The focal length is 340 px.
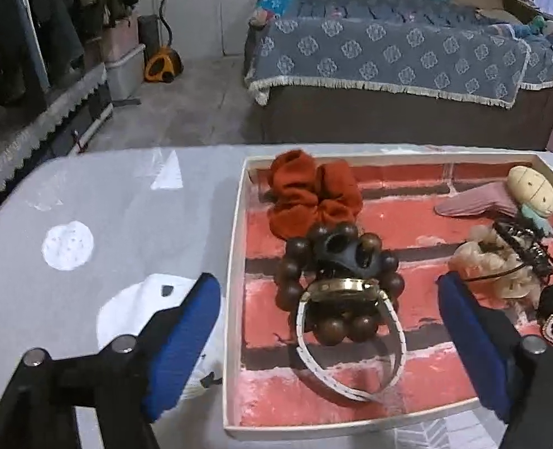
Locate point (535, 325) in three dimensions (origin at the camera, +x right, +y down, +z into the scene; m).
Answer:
(0.192, 0.086, 0.199)

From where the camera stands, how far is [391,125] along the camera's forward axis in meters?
1.504

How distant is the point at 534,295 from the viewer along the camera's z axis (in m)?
0.203

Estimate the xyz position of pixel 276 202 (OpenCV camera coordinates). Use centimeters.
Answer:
(0.0, -2.1, 32.5)

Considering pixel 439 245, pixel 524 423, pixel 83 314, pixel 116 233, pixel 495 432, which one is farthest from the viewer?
pixel 116 233

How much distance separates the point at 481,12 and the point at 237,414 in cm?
363.9

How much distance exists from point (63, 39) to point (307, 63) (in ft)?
3.891

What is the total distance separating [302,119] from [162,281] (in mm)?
1349

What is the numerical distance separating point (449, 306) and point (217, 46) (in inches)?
139.75

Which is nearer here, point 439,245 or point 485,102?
point 439,245

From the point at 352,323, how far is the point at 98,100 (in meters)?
2.447

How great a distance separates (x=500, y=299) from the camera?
0.728ft

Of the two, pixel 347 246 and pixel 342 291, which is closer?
pixel 342 291

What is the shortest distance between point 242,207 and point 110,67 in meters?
2.605

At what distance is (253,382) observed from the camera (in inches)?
7.85

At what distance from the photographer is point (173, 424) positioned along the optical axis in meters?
0.178

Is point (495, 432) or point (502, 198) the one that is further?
point (502, 198)

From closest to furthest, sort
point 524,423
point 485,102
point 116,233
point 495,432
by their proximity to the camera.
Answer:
point 524,423
point 495,432
point 116,233
point 485,102

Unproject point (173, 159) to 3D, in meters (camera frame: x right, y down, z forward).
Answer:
(-0.122, -0.073, 0.384)

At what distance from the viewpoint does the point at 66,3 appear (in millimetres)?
1217

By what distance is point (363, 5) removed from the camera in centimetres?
247.6

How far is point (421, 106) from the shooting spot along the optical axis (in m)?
1.431

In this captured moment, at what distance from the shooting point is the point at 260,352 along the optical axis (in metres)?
0.216
